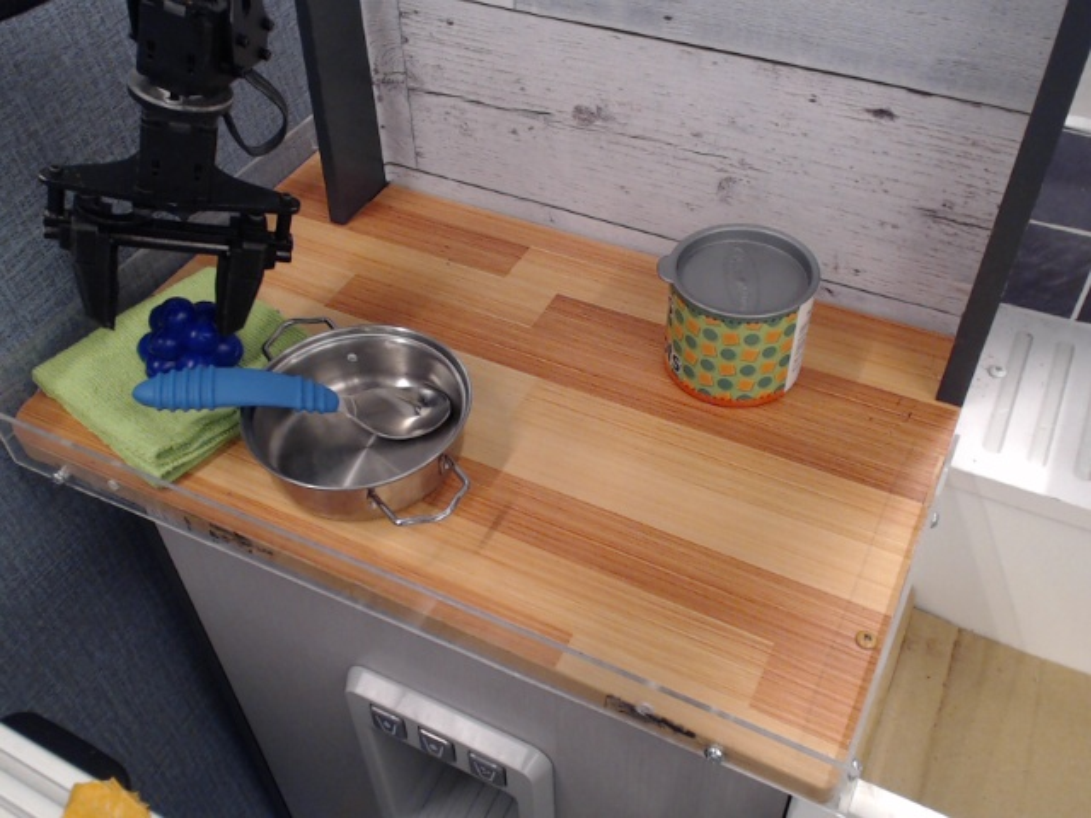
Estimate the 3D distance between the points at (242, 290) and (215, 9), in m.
0.12
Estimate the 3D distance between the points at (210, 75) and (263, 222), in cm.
7.2
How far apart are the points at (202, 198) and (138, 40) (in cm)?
6.5
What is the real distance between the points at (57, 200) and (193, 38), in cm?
9.3
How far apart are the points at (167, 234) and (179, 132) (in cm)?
5.0
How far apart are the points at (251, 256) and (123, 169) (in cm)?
6.2
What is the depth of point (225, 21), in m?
0.40
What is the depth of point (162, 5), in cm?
38.1
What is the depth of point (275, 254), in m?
0.46
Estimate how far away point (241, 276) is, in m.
0.45
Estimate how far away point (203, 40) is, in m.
0.39
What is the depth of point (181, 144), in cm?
41.2
